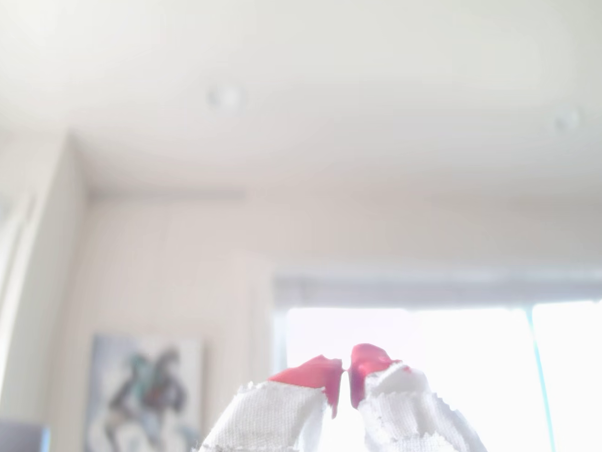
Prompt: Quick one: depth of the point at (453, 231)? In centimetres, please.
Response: 148.0 centimetres

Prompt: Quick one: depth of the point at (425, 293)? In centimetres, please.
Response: 138.2 centimetres

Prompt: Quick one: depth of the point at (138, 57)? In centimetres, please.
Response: 116.9 centimetres

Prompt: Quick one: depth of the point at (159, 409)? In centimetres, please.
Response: 114.2 centimetres

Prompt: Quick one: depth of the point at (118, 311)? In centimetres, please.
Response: 130.4 centimetres

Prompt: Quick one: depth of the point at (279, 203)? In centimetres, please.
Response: 151.9 centimetres

